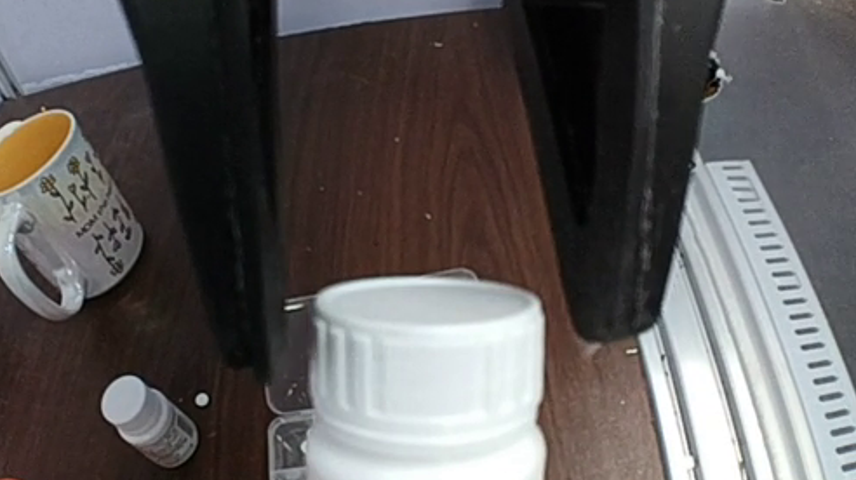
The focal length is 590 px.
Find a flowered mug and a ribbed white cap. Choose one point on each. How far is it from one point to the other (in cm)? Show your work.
Flowered mug: pixel (65, 216), depth ~ 33.8 cm
Ribbed white cap: pixel (428, 360), depth ~ 6.0 cm
Offset in the image plane ~ 23.3 cm
Depth offset = 33.8 - 6.0 = 27.8 cm
Straight-line distance = sqrt(offset in the image plane**2 + depth offset**2) = sqrt(23.3**2 + 27.8**2) = 36.3 cm
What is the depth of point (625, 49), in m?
0.062
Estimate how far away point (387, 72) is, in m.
0.533
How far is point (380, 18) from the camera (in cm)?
65.1
